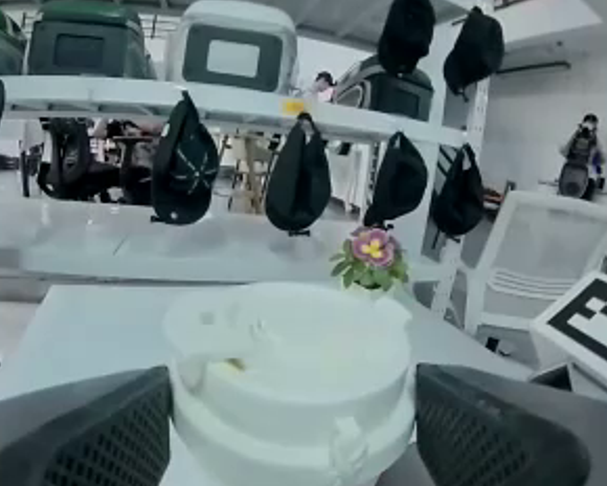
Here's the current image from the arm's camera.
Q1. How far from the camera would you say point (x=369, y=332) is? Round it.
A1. About 9 centimeters.

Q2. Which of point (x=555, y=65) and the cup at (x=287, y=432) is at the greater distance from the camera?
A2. I think point (x=555, y=65).

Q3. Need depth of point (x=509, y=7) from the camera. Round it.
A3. About 296 centimeters.

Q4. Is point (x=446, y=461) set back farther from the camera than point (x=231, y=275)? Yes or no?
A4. No.

